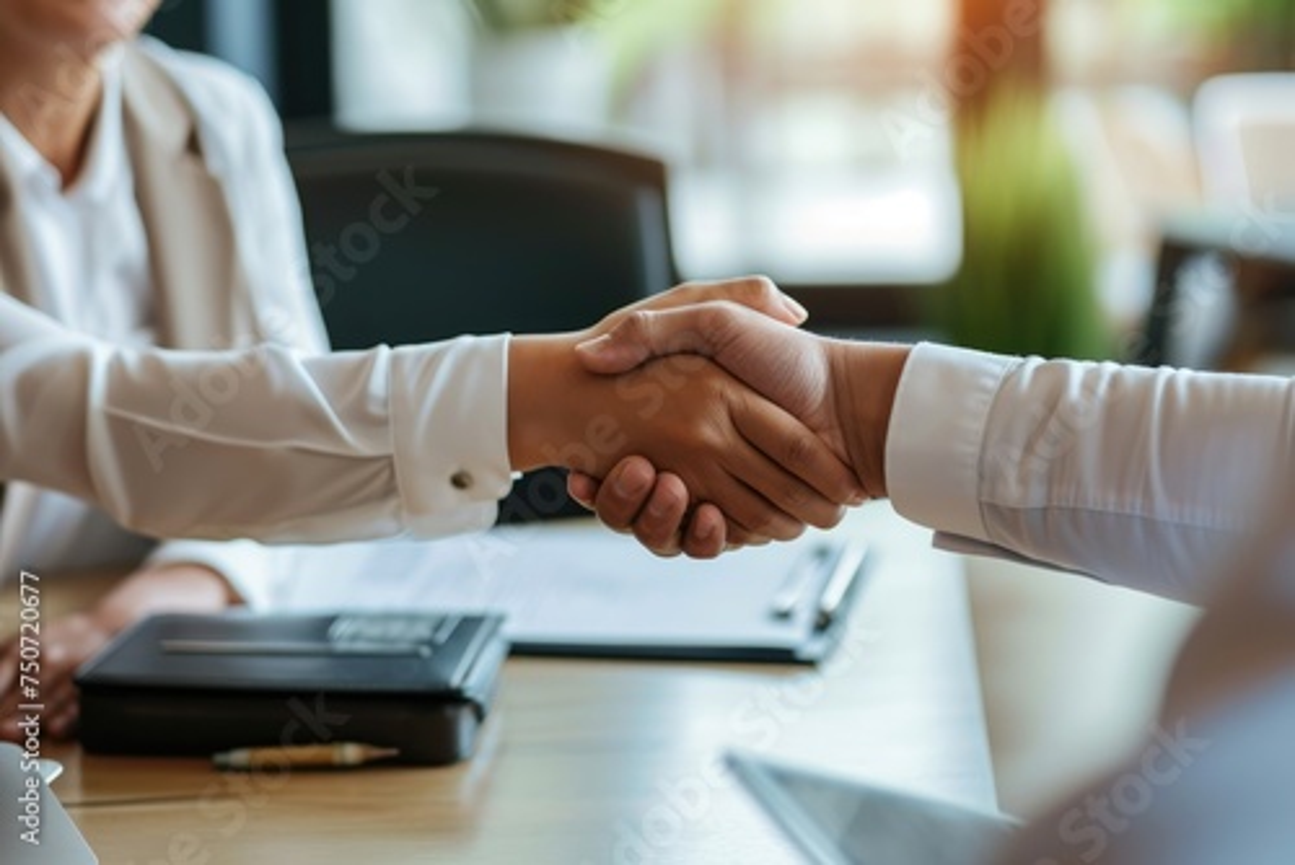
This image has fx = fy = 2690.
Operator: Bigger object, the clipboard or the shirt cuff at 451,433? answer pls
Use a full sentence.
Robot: Taking the clipboard and the shirt cuff at 451,433 at their real sizes, the bigger is the clipboard.
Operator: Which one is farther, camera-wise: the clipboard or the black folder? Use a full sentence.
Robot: Of the clipboard and the black folder, the camera is farther from the clipboard.
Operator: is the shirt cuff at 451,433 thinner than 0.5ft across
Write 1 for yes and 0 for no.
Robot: 1
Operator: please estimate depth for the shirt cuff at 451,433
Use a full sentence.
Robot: The estimated depth of the shirt cuff at 451,433 from the camera is 4.4ft.
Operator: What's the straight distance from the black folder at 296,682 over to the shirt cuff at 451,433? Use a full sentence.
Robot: The segment joining the black folder at 296,682 and the shirt cuff at 451,433 has a length of 0.6ft.
